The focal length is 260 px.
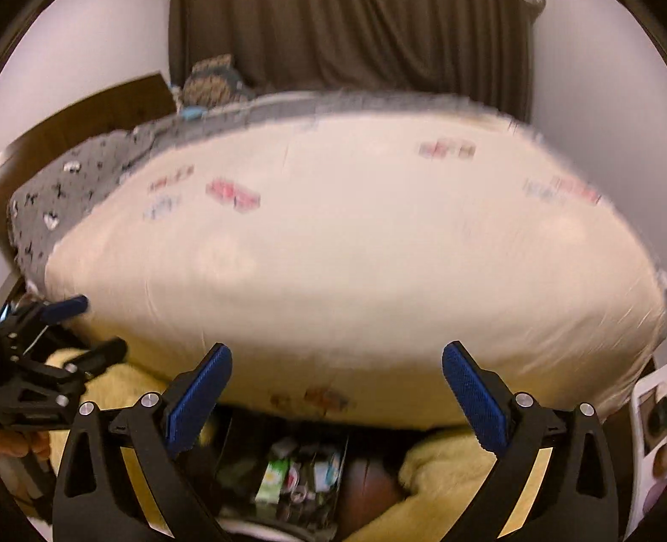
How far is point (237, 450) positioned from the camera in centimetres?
45.4

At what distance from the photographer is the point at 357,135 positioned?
0.495 metres

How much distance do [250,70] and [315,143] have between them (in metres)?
1.574

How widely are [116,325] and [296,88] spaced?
1752 millimetres

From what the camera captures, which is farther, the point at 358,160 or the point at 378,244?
the point at 358,160

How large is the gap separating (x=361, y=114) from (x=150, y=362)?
764 mm

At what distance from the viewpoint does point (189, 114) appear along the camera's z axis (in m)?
1.196

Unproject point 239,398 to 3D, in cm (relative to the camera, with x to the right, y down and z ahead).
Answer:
(-13.1, 17.7, 31.6)

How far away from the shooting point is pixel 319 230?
25.8 centimetres

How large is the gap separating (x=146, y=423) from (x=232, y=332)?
0.175 metres

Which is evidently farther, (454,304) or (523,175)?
(523,175)

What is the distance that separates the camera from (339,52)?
1197 millimetres

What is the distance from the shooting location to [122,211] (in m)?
0.411

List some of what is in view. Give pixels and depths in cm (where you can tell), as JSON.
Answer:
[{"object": "trash", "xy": [293, 474], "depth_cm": 42.2}, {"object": "grey patterned blanket", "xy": [81, 177]}, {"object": "container", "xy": [232, 432], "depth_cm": 48.6}]

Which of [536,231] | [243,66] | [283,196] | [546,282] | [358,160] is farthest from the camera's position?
[243,66]

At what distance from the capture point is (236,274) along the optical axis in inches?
9.02

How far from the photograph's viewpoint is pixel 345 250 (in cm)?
23.3

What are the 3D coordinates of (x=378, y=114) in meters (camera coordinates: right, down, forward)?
(0.127, -0.446, 0.640)
